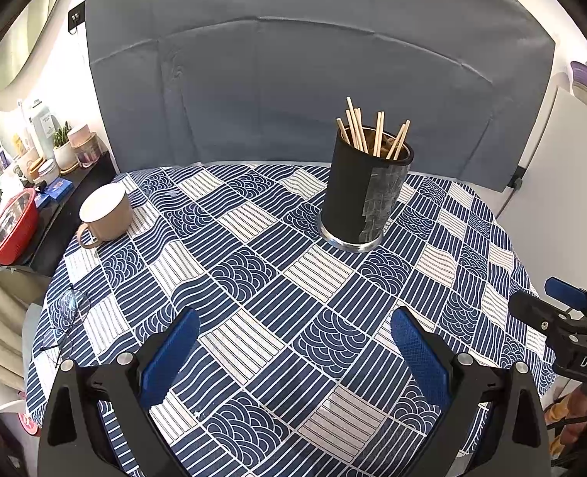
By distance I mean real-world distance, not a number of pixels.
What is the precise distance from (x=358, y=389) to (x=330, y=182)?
27.4 cm

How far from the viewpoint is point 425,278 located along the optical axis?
1.109 ft

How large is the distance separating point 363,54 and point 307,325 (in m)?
0.466

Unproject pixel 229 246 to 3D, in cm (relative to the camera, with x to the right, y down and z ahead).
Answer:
(-9.7, 1.3, 35.3)

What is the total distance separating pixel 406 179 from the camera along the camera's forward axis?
51.7cm

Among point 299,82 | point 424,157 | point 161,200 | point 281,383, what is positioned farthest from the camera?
point 424,157

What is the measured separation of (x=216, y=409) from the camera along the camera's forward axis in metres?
0.198

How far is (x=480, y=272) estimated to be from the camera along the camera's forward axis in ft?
1.140

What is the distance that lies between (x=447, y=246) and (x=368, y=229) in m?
0.191

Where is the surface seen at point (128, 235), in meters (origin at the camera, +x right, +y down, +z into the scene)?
(-0.296, -0.007, 0.351)

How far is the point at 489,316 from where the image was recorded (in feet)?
0.947

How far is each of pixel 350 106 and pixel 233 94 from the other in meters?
0.235

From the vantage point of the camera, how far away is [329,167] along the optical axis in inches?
20.54

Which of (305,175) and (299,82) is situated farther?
(305,175)

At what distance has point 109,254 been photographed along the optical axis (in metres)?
0.319

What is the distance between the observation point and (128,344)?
0.230 meters

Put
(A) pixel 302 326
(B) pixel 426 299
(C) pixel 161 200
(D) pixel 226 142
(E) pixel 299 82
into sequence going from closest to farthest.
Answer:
(A) pixel 302 326 < (B) pixel 426 299 < (E) pixel 299 82 < (C) pixel 161 200 < (D) pixel 226 142

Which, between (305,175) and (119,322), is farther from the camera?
(305,175)

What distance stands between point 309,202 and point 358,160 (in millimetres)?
180

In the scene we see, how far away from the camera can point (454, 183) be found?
1.758ft

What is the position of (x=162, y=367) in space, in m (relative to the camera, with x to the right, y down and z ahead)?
(-0.048, 0.047, 0.068)

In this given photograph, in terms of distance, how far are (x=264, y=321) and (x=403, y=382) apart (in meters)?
0.193

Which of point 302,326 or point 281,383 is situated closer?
point 281,383
